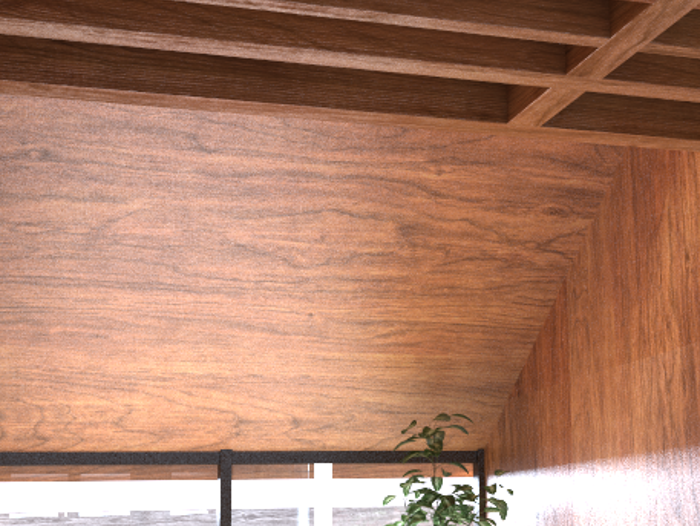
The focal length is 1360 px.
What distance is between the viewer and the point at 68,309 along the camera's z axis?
5158 millimetres

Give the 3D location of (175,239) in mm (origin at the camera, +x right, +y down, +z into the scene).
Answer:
(-617, -82, 4957)

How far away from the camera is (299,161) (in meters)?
4.74

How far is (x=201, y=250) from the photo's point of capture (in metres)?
5.01

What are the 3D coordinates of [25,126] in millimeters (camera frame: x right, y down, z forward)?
(-1026, -434, 4485)

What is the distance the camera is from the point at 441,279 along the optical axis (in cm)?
531

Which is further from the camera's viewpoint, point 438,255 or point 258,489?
point 258,489

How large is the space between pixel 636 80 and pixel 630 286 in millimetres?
1518

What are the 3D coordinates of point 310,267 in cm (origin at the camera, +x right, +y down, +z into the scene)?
(-15, 2, 516)

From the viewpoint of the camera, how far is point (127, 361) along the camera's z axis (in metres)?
5.43

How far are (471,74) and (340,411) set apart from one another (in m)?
2.75

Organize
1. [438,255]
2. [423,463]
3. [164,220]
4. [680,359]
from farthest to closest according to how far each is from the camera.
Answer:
1. [423,463]
2. [438,255]
3. [164,220]
4. [680,359]

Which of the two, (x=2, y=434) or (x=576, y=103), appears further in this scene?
(x=2, y=434)

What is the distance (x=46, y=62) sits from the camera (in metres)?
3.50

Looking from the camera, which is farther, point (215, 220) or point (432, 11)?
point (215, 220)

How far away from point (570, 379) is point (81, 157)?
2042mm

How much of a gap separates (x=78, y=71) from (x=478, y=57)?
101 cm

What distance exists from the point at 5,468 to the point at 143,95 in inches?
106

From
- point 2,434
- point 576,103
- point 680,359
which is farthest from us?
point 2,434

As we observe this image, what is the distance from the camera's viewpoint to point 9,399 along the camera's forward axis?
551 centimetres

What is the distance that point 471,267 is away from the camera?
5276 millimetres

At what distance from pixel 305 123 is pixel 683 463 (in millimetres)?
1692

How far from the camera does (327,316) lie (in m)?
5.39
